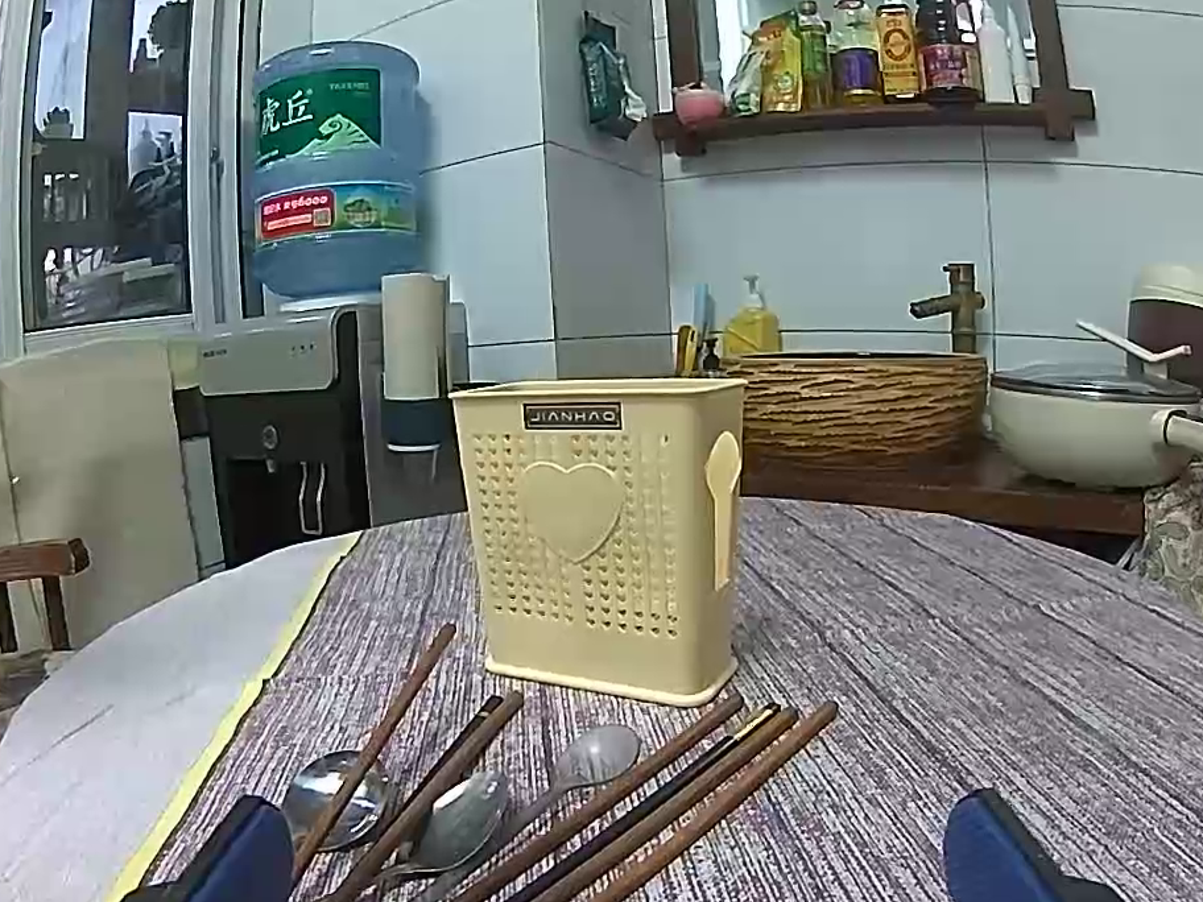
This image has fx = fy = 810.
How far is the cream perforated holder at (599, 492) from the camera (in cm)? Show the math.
Actual size ~ 15.6 cm
Edge pixels: (599, 381), (599, 690)
Apparent size = 690 - 381 = 309 px
Depth = focal length * actual size / apparent size = 810 * 15.6 / 309 = 40.9 cm
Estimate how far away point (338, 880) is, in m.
0.264
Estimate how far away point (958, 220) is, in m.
1.167
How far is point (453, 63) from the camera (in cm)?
107.5
